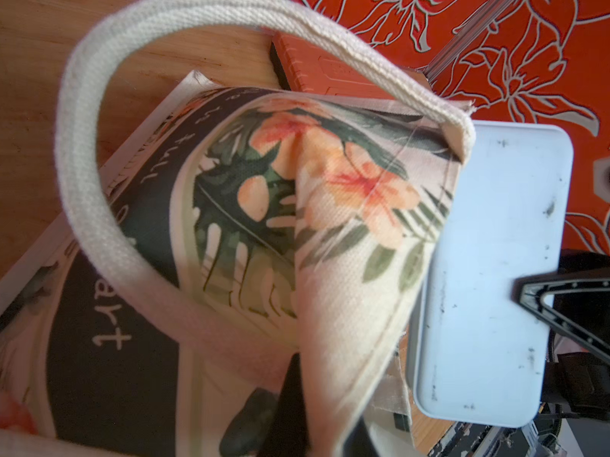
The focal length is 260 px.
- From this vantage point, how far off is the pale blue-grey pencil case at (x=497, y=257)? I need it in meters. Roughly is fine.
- That's 0.17 m.
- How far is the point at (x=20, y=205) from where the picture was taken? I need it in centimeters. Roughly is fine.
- The point at (x=20, y=205) sits about 25 cm away.
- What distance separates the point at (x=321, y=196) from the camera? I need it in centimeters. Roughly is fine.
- The camera is 9 cm from the point at (x=321, y=196).
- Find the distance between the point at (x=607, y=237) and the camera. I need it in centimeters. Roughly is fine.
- It's roughly 57 cm from the lens.
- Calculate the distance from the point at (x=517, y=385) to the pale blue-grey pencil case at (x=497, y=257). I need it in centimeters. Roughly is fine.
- I get 9 cm.
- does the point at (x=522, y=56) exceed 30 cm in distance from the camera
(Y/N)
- Y.
